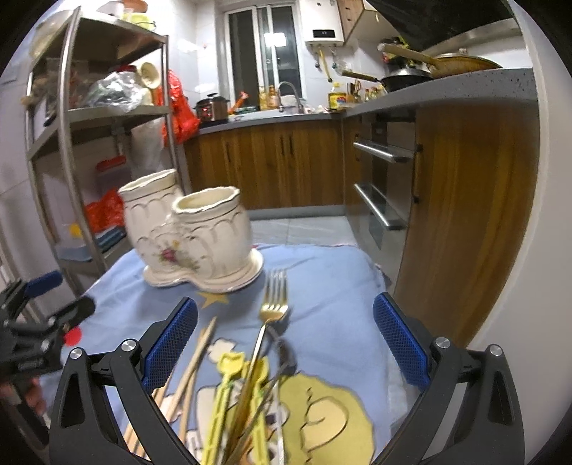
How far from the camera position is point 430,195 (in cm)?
41.5

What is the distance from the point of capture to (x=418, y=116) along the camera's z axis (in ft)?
1.306

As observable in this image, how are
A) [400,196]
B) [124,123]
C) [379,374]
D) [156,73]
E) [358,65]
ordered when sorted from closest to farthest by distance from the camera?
1. [379,374]
2. [400,196]
3. [124,123]
4. [156,73]
5. [358,65]

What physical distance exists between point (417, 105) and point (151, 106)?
87.7 centimetres

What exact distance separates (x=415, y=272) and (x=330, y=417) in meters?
0.498

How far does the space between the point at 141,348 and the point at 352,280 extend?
24.5 centimetres

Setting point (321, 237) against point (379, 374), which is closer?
point (379, 374)

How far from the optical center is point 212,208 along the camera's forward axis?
0.686 feet

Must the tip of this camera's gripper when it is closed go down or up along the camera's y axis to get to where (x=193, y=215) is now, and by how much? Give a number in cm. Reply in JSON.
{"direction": "up", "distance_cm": 5.8}

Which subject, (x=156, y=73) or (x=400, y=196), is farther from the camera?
(x=156, y=73)

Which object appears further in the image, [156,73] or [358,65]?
[358,65]

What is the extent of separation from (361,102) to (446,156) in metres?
1.579

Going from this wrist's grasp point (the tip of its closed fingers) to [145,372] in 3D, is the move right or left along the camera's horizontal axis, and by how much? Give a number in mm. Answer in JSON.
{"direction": "left", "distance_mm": 51}

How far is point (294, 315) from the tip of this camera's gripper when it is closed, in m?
0.106

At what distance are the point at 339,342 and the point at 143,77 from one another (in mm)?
1546

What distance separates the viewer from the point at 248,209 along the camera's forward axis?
67.77 inches

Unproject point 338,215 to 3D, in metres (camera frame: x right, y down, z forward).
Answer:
(0.402, -0.167, 1.685)

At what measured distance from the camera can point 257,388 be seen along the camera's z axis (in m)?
0.146

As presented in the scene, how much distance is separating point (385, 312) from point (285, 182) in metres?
1.565

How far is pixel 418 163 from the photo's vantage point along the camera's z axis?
17.46 inches

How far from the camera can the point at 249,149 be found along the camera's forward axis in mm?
1493

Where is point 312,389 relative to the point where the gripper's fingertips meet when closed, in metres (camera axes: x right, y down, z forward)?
(0.020, 0.087, 0.017)

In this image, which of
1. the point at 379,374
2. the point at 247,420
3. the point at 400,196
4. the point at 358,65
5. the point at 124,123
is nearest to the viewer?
the point at 247,420

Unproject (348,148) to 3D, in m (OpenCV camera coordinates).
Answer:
(0.399, -0.566, 1.303)

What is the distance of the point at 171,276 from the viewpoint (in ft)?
0.859

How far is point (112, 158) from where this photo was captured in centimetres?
72.2

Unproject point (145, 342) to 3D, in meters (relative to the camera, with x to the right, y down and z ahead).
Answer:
(-0.055, 0.042, 0.066)
